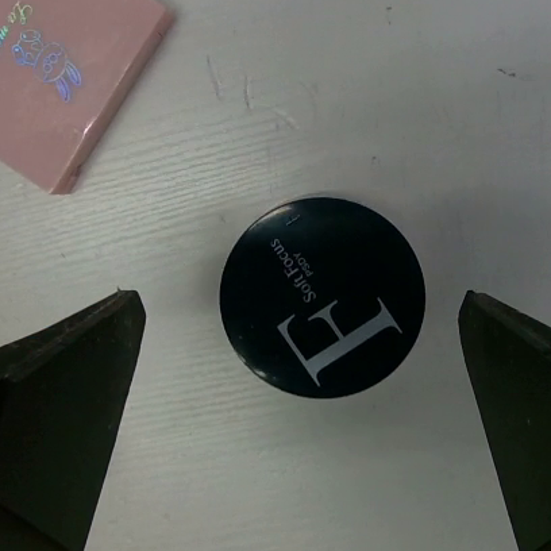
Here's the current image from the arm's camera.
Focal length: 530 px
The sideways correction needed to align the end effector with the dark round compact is 7 millimetres right.
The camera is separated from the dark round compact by 162 millimetres.
